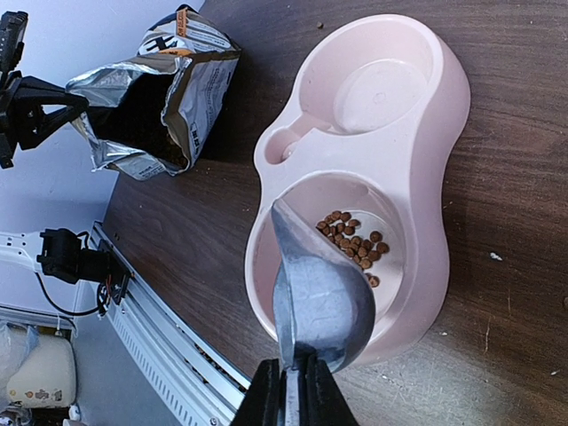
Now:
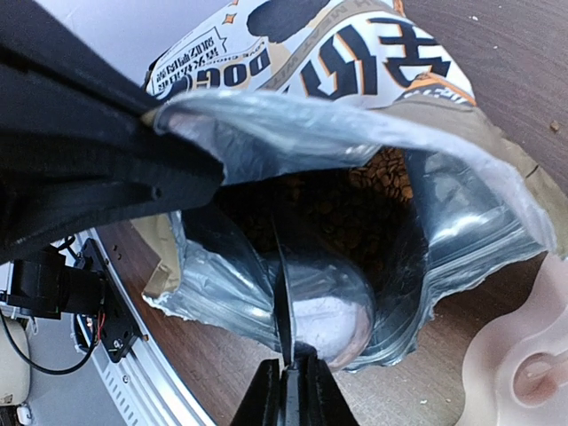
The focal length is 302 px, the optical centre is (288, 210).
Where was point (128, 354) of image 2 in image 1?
[125, 294]
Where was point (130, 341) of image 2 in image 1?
[125, 283]
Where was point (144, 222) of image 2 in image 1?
[82, 132]
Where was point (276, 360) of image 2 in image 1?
on the gripper
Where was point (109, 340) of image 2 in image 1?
[113, 289]
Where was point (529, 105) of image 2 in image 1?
[304, 25]
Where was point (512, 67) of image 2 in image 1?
[296, 11]
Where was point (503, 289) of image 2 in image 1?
hidden
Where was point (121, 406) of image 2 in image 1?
[123, 337]
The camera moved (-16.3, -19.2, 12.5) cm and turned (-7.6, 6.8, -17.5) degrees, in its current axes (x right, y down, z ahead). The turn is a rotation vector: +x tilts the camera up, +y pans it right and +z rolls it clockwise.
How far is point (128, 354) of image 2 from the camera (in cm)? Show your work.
In image 1: (125, 294)
Lens distortion: too large to triangulate
Depth by eye: about 30.9 cm
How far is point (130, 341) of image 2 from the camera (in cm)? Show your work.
In image 1: (125, 283)
Lens distortion: too large to triangulate
Depth by eye: about 30.3 cm
